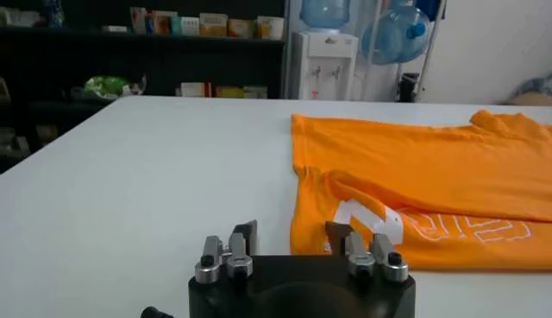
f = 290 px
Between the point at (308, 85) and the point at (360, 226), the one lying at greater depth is the point at (308, 85).
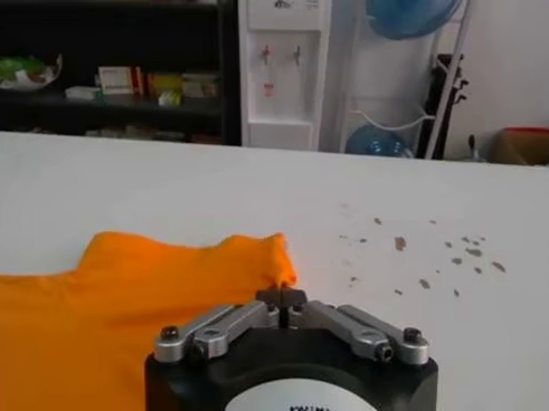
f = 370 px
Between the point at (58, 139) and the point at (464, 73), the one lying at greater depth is the point at (464, 73).
